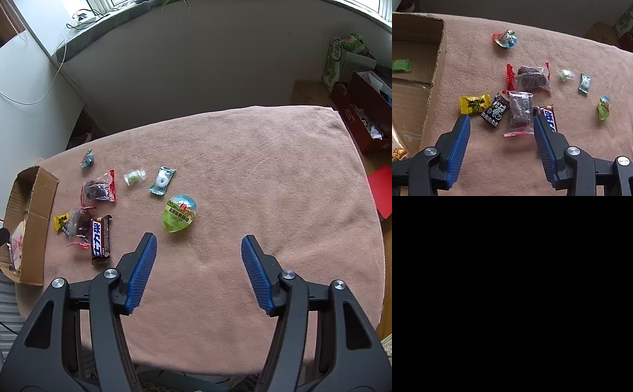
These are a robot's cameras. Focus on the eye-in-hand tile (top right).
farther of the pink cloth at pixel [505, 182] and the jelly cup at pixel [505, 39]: jelly cup
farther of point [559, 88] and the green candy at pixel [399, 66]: point [559, 88]
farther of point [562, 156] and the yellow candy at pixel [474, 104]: yellow candy at pixel [474, 104]
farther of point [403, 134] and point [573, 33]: point [573, 33]
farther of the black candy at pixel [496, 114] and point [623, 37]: point [623, 37]
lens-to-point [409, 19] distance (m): 0.218
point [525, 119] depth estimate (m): 0.244
